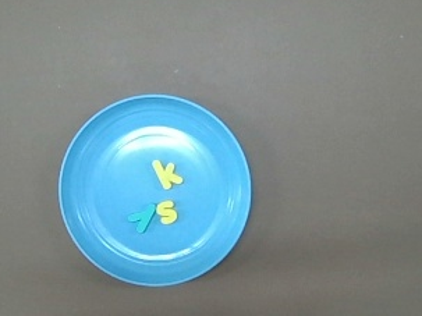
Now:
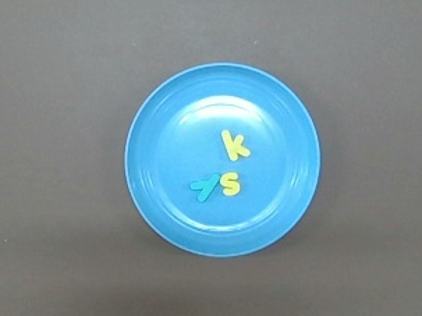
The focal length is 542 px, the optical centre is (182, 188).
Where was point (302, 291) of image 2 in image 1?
[253, 311]
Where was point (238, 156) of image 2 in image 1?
[171, 184]
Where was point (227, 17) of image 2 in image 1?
[146, 50]
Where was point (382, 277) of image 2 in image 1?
[331, 289]
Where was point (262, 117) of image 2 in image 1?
[191, 143]
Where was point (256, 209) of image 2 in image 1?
[196, 234]
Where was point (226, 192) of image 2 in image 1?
[164, 221]
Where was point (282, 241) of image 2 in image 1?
[226, 263]
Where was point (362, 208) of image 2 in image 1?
[302, 222]
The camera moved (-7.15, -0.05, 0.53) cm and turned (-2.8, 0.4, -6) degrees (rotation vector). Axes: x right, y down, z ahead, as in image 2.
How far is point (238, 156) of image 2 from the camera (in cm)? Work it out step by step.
In image 1: (171, 184)
Lens distortion: small
Corrected for the turn = (171, 184) rotated by (2.8, -0.4, 6) degrees = (169, 156)
Shift in x = 169 - 238 = -69 px
Pixels from centre = 169 - 182 = -13 px
Depth = (focal length * move right - pixels from centre * move ahead) / shift = (542 * (-7.15) - (-13) * 0.53) / (-69) = (-3875.3 - (-6.89)) / (-69) = -3868.41 / (-69) = 56.1 cm
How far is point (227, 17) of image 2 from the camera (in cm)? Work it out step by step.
In image 1: (146, 50)
Lens distortion: small
Corrected for the turn = (146, 50) rotated by (2.8, -0.4, 6) degrees = (158, 18)
Shift in x = 158 - 227 = -69 px
Pixels from centre = 158 - 182 = -24 px
Depth = (focal length * move right - pixels from centre * move ahead) / shift = (542 * (-7.15) - (-24) * 0.53) / (-69) = (-3875.3 - (-12.72)) / (-69) = -3862.58 / (-69) = 56.0 cm
